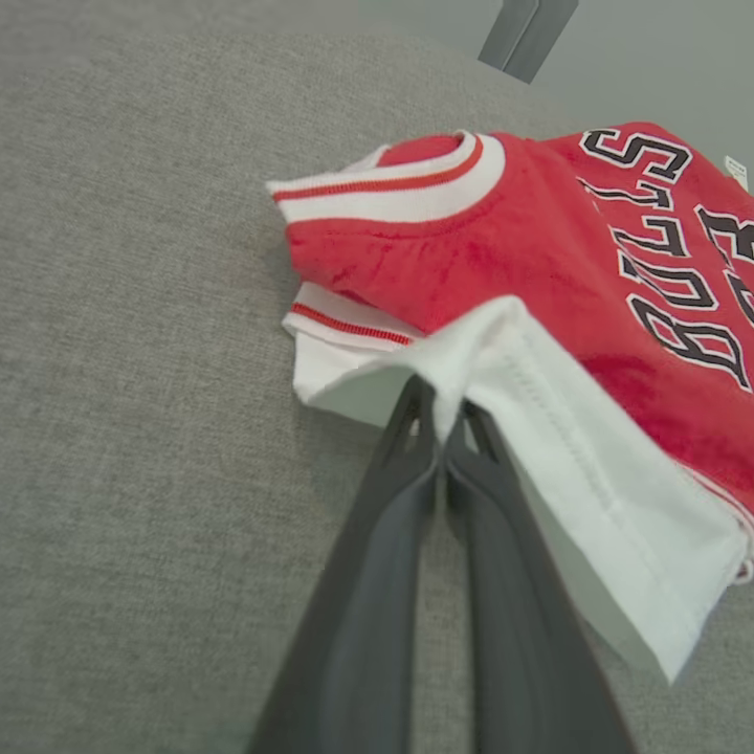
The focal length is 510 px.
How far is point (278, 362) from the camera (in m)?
0.15
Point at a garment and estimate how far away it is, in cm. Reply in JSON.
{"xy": [650, 535], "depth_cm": 12.4}
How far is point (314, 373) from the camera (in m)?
0.15
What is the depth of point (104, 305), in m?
0.14
